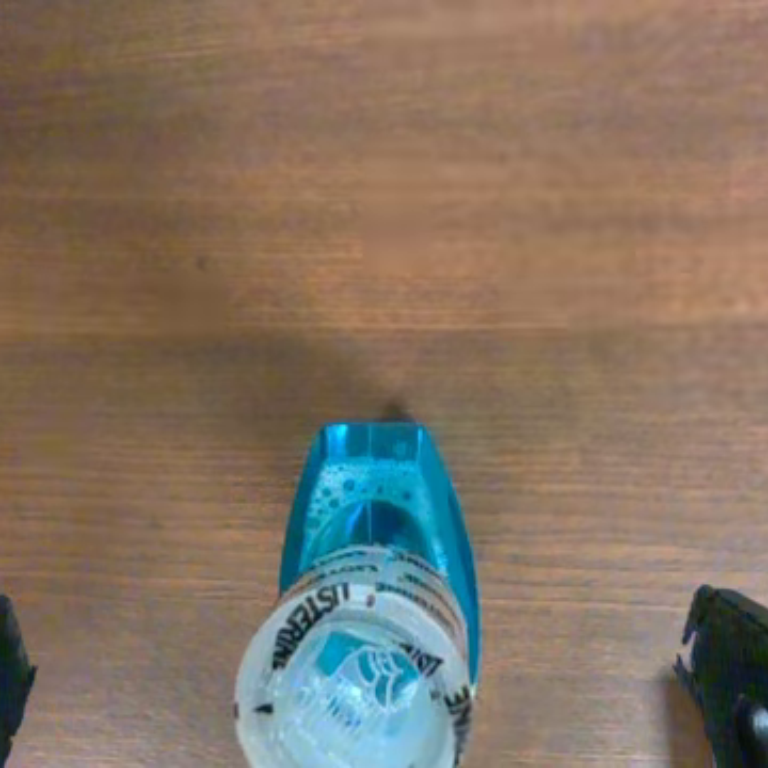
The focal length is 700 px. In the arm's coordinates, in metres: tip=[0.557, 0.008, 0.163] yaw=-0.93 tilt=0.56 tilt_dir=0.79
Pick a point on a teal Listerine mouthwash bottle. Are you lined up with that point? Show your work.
Teal Listerine mouthwash bottle: pixel (355, 685)
Going straight down, the gripper lands at: (357, 630)
Offset right in the image ≈ 0.000 m
Offset up in the image ≈ -0.006 m
Image right, in the arm's axes = (cos(yaw), sin(yaw)) = (cos(-0.93), sin(-0.93)) = (0.598, -0.802)
Image up, in the arm's axes = (-sin(yaw), cos(yaw)) = (0.802, 0.598)
Move = offset right × image right + offset up × image up = 0.000 × (0.598, -0.802) + (-0.006) × (0.802, 0.598) = (-0.005, -0.004) m
New position = tip + move = (0.557, 0.008) + (-0.005, -0.004) = (0.552, 0.004) m
Length of the move = √((-0.005)² + (-0.004)²) = 0.006 m
Lined up (within 0.02 m)? 0.006 < 0.02, so yes
